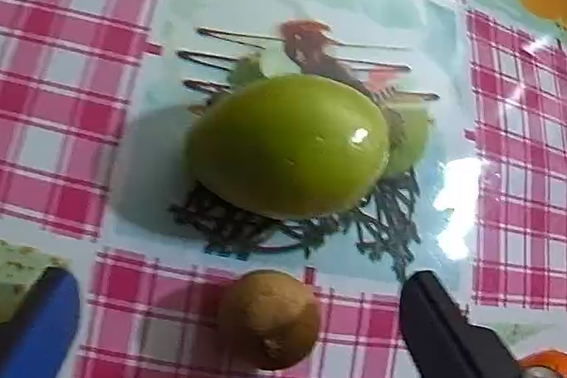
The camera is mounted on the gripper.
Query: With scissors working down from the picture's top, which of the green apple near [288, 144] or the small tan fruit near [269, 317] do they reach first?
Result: the green apple
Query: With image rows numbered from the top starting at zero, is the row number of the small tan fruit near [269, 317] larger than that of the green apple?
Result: yes
